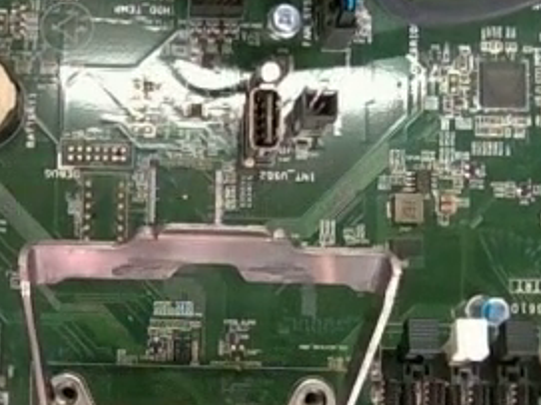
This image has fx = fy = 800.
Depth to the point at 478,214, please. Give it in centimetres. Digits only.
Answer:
19.2
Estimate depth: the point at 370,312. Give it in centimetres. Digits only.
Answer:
18.4
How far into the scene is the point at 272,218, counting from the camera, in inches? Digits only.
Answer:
7.3
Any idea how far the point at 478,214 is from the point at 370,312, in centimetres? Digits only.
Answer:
3.4
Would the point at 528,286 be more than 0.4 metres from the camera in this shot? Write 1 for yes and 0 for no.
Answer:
0
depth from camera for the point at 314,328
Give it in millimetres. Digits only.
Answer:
182
